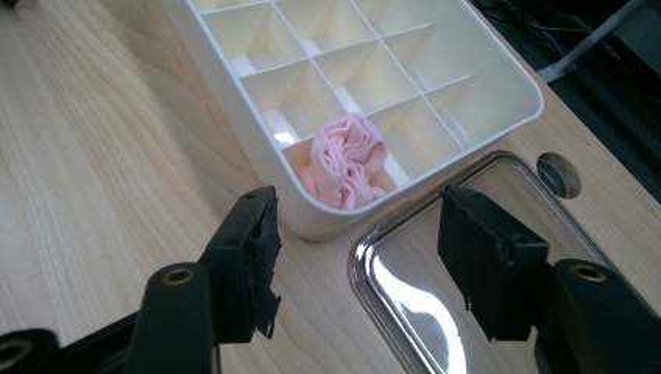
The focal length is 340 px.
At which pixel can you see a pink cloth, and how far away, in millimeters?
(348,159), 214 millimeters

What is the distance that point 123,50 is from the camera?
0.847 feet

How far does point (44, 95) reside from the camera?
22.9 centimetres

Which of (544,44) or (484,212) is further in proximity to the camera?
(544,44)

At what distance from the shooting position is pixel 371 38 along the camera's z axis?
0.880 feet

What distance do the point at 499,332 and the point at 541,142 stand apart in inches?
12.72

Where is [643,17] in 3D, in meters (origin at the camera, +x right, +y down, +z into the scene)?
(1.116, -0.602, 1.206)

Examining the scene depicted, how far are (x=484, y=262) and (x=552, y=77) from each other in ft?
5.55

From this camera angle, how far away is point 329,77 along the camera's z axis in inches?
10.64

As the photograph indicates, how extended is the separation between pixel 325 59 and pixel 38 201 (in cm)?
20.5

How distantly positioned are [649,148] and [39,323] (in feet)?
6.34

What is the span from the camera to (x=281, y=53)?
270mm

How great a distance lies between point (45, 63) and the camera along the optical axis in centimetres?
23.9

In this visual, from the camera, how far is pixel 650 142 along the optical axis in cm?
141.8

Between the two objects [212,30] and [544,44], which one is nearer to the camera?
[212,30]

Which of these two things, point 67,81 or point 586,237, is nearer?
point 67,81

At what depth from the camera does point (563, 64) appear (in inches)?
55.44

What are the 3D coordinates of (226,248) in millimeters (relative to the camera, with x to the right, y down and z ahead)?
(-21, 12, 68)
